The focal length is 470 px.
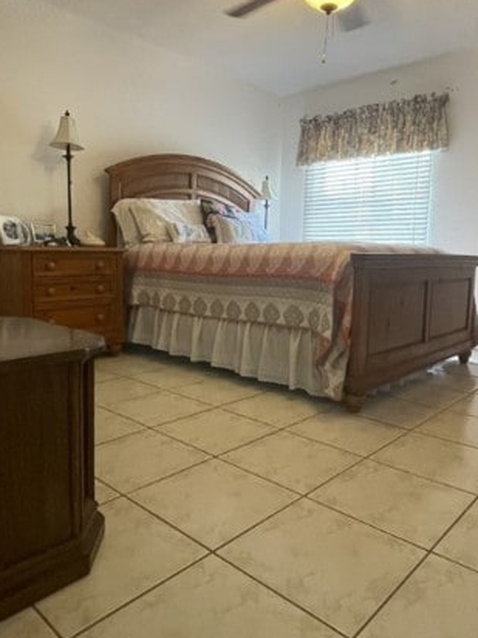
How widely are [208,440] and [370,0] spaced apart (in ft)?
9.33

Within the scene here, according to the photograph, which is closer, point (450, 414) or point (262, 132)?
point (450, 414)

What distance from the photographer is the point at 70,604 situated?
1034 millimetres

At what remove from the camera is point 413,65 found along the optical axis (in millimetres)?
3927

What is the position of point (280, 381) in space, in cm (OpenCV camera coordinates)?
(22, 32, 250)

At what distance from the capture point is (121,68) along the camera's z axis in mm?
3532

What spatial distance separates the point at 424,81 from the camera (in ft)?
12.8

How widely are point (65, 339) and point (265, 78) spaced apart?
4.06 metres

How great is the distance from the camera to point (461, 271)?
9.57 feet

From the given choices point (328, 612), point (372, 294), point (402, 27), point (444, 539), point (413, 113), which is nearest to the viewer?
point (328, 612)

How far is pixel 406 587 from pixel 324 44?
12.1 feet

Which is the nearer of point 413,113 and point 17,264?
point 17,264

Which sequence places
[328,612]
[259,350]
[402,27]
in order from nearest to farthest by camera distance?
[328,612] < [259,350] < [402,27]

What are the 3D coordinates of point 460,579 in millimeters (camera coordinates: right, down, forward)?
(510, 594, 1124)

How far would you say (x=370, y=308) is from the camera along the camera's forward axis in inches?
86.6

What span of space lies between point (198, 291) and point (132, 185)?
4.38 ft

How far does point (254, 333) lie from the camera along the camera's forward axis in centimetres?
262

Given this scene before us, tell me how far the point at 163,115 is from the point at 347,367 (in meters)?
2.81

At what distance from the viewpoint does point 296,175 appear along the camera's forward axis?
16.0 feet

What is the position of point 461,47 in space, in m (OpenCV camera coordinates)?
(1.78, -2.18, 3.61)

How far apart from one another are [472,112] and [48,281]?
11.4 feet

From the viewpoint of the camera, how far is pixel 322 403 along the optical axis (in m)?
2.35

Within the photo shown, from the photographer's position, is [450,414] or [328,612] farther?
[450,414]
